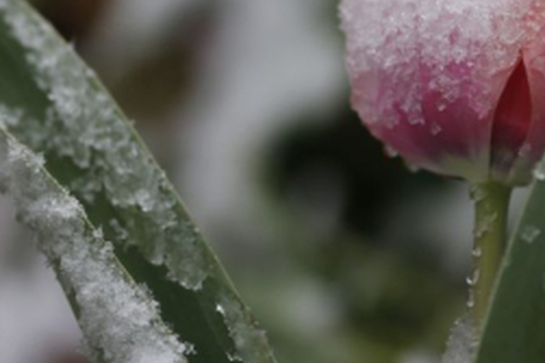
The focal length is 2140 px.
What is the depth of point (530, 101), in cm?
29.8
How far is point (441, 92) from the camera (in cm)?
29.6
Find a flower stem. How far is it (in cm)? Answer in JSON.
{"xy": [487, 244], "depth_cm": 30.7}
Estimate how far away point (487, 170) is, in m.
0.305
